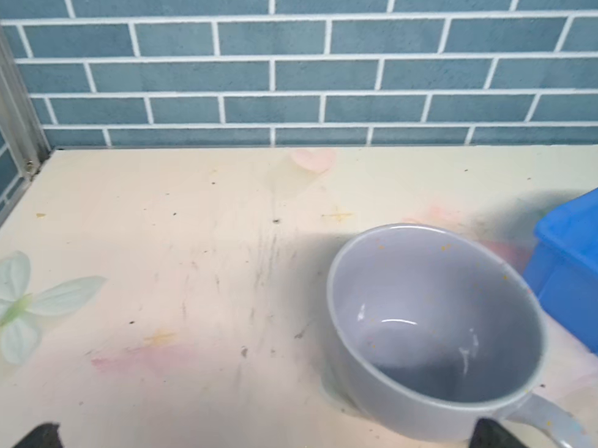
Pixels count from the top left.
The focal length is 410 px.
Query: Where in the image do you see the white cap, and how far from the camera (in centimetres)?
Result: I'd need a view that shows the white cap, and this one doesn't.
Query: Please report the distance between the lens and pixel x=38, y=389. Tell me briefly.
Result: I'd say 27.8 centimeters.
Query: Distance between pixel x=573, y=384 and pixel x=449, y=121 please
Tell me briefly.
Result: Straight line: 31.1 centimeters.
